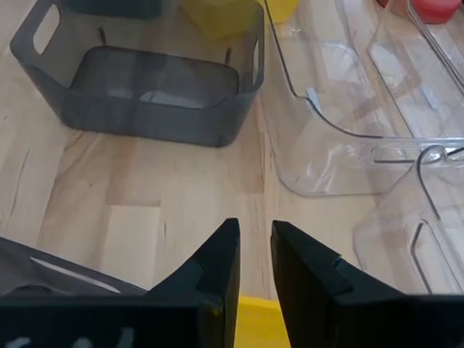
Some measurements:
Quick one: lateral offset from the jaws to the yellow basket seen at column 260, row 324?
right: 10 millimetres
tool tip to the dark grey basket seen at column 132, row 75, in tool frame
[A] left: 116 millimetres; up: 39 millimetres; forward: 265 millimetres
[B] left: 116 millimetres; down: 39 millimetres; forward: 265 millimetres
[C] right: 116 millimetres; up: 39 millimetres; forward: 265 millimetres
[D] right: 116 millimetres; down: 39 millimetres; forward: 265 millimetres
A
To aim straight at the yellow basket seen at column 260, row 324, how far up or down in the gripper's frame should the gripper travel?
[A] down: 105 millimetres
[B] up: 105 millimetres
A
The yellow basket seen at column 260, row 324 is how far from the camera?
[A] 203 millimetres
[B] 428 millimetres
A
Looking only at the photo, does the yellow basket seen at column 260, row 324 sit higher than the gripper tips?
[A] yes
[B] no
B
